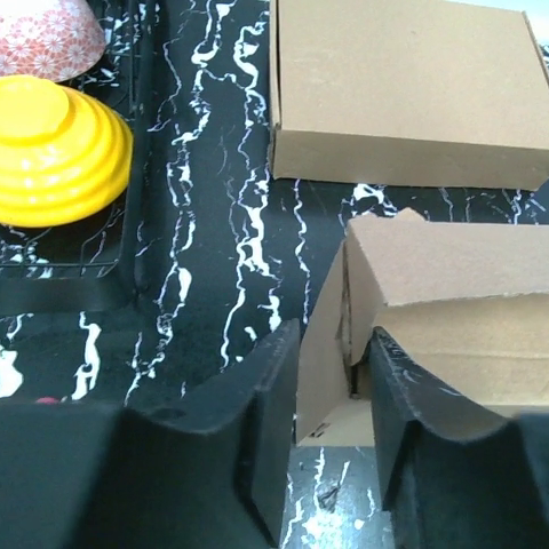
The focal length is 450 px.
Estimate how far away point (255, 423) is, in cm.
7.4
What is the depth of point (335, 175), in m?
0.390
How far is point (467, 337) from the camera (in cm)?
15.7
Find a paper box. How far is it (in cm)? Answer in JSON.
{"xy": [522, 275], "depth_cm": 15.0}
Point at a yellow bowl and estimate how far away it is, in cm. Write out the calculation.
Pixel: (40, 148)
Edges: (52, 81), (52, 225)
Size in the image = 225 - 81 = 144 px
Real size: about 9.8 cm
Distance = focal length * real size / size in the image = 450 * 9.8 / 144 = 30.6 cm
